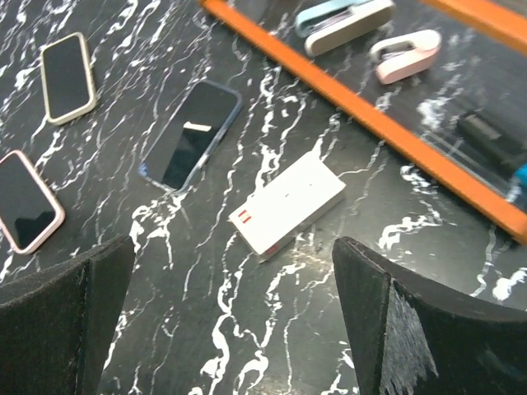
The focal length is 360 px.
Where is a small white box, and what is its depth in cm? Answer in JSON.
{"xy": [304, 192], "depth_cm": 36.2}
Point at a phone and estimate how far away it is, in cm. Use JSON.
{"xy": [27, 210], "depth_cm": 47.4}
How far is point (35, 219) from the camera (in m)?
0.464
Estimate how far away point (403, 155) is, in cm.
38.4
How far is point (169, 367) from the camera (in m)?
0.372
